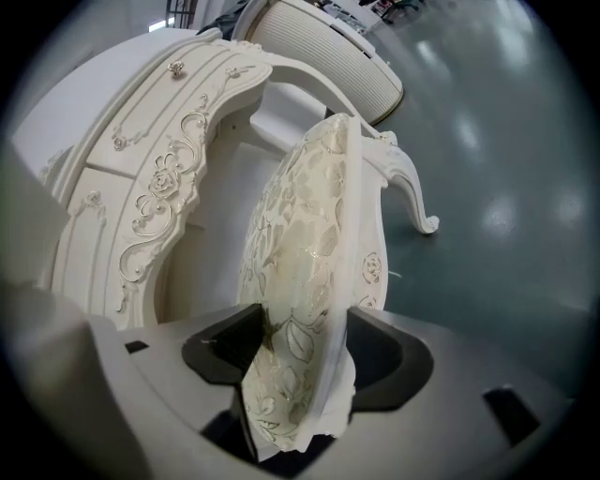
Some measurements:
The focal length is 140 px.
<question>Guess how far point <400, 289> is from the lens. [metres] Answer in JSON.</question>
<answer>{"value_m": 0.369}</answer>
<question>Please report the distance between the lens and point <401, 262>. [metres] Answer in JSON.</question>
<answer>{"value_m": 0.389}</answer>
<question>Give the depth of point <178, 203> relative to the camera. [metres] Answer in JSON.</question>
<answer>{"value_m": 0.135}</answer>
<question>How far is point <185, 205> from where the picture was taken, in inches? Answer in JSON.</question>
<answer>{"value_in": 5.7}</answer>
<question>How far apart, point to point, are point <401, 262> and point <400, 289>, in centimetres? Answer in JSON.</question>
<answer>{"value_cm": 8.4}</answer>
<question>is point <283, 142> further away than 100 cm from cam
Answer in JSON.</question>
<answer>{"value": false}</answer>
